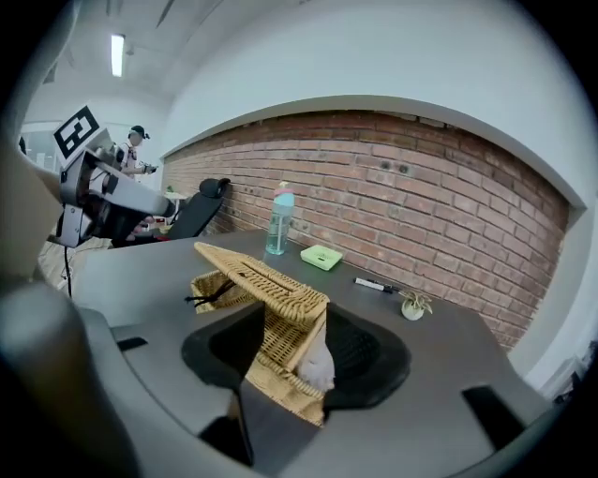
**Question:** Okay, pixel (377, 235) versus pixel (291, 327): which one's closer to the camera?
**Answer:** pixel (291, 327)

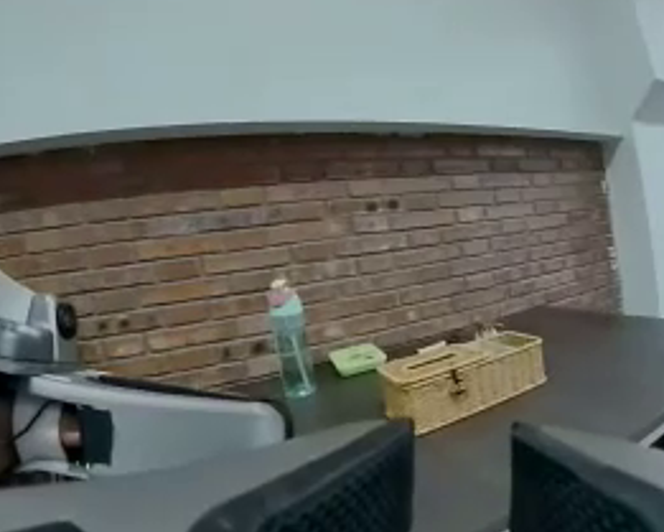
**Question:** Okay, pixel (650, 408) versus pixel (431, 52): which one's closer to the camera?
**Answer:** pixel (650, 408)

